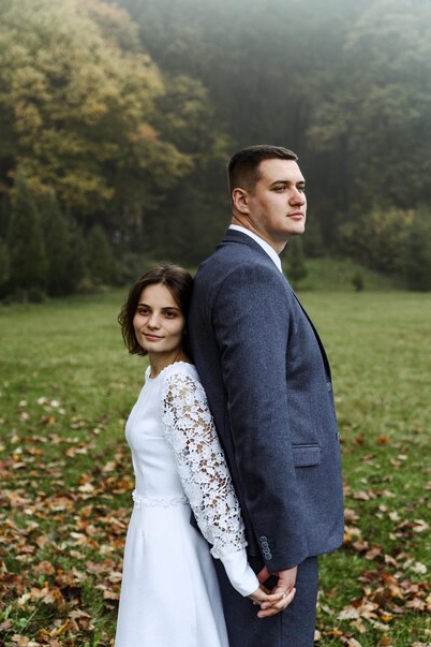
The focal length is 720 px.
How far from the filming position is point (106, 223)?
130ft

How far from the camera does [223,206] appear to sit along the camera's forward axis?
4250 cm

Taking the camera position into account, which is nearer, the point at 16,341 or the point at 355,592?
the point at 355,592

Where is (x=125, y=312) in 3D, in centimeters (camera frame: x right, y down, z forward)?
(-32, -4, 260)

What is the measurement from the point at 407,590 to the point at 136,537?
2.99 metres

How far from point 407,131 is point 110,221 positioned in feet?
57.9

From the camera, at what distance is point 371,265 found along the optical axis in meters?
37.0

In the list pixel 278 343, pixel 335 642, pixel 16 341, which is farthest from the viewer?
pixel 16 341

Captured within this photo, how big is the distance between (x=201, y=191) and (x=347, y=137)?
31.6 ft

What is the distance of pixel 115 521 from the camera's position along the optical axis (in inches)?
231

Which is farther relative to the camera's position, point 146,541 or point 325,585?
point 325,585

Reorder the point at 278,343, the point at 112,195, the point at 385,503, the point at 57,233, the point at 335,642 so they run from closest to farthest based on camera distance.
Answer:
the point at 278,343
the point at 335,642
the point at 385,503
the point at 57,233
the point at 112,195

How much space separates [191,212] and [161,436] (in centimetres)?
3946

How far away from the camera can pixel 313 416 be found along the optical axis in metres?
2.31

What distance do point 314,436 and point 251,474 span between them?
0.29 m

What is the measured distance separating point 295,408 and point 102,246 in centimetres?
2892

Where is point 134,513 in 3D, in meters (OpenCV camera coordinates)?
(-0.27, 0.64, 2.46)

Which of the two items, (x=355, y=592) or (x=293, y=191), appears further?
(x=355, y=592)

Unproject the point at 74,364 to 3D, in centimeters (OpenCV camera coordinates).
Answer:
(-258, 75, 1326)

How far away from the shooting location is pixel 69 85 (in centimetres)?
3408

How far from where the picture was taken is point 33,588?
4.26m

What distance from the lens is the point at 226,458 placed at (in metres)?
2.27

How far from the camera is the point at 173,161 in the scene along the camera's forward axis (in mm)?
37977
